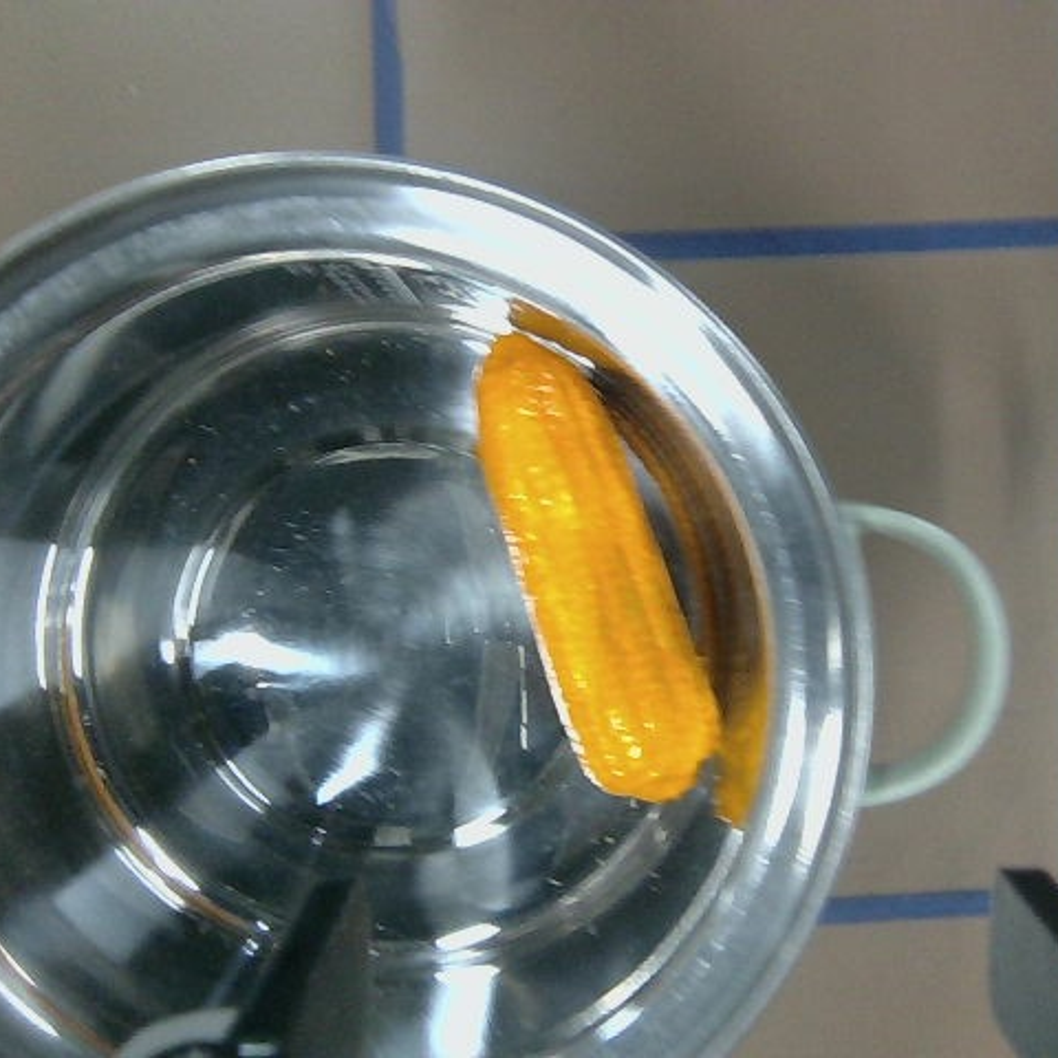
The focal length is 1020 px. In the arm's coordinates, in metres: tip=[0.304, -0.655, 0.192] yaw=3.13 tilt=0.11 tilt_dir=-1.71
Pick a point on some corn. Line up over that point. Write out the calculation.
Corn: at (631, 693)
Where the gripper would land: (638, 761)
Offset right in the image ~ -0.001 m
Offset up in the image ~ 0.018 m
Image right, in the arm's axes = (cos(yaw), sin(yaw)) = (cos(3.13), sin(3.13)) = (-1.000, 0.012)
Image up, in the arm's axes = (-sin(yaw), cos(yaw)) = (-0.012, -1.000)
Move = offset right * image right + offset up * image up = -0.001 * (-1.000, 0.012) + 0.018 * (-0.012, -1.000) = (0.001, -0.018) m
New position = tip + move = (0.304, -0.655) + (0.001, -0.018) = (0.305, -0.673) m
Distance to move = sqrt(0.001**2 + (-0.018)**2) = 0.018 m
Lined up before moving (within 0.02 m)? 0.018 < 0.02, so yes
